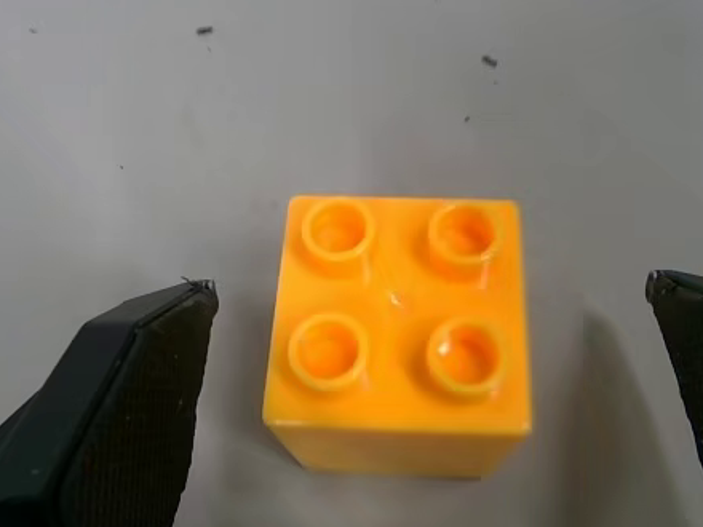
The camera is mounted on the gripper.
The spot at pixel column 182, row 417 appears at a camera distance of 8.9 centimetres.
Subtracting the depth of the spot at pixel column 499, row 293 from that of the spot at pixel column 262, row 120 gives 5.2 centimetres.
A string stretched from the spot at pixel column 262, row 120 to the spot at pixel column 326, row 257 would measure 6.3 centimetres.
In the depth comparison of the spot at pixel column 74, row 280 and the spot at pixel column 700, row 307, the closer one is the spot at pixel column 700, row 307.
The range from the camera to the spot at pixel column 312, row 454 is 9.2 centimetres.
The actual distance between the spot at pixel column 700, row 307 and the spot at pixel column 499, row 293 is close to 2.8 centimetres.
